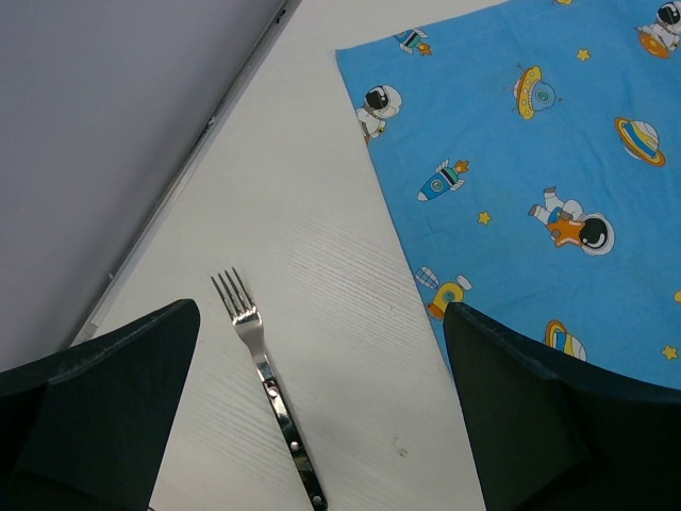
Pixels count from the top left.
Prompt: Is the gripper going to be short of the fork even after moving 50 mm in the direction it points?
Response: yes

Prompt: Tell me the sideways distance I'd have to cover to line up with the blue cloth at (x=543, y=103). (in millimetres)
Response: right by 201 mm

Prompt: left or right to line up w/ the fork?
Response: left

Prompt: How far does the hand need to go straight ahead to be even with the blue cloth (millimetres)?
Response: 284 mm

